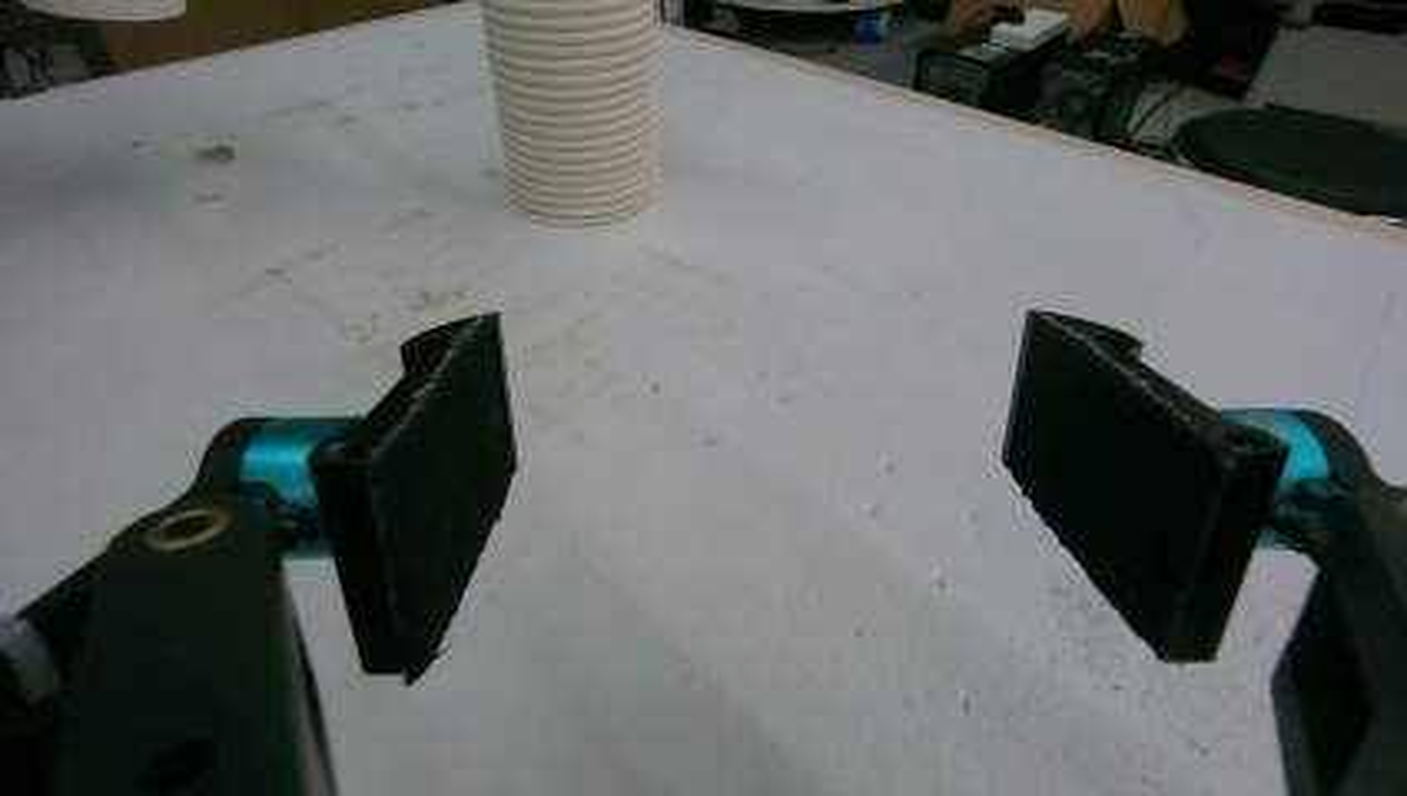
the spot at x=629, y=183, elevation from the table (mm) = 16
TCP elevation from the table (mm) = 83
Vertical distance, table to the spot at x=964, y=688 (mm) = 0
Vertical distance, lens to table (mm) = 163
